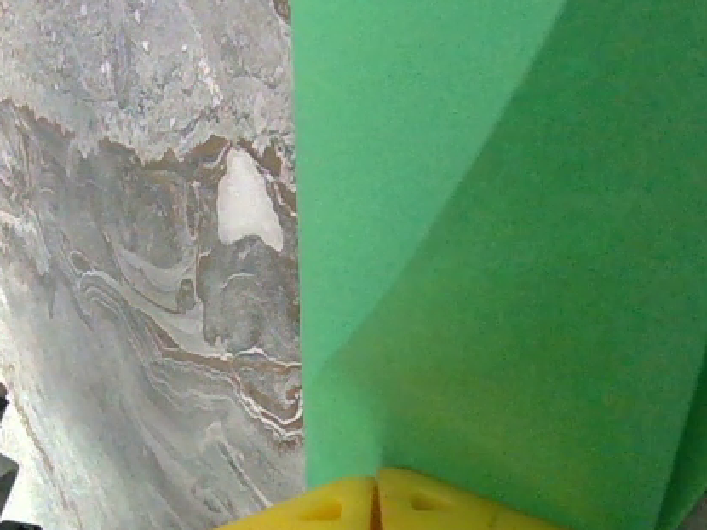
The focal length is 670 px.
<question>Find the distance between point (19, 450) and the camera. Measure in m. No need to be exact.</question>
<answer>0.29 meters</answer>
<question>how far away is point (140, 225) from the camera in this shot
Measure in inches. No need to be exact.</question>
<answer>6 inches</answer>
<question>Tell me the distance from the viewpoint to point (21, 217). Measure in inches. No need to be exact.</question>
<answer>9 inches</answer>
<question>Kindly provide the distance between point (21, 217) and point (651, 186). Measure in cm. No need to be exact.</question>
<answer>23 centimeters</answer>
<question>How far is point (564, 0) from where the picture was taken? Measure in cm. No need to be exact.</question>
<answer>6 centimeters</answer>
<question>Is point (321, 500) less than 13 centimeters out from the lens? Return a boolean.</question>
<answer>True</answer>
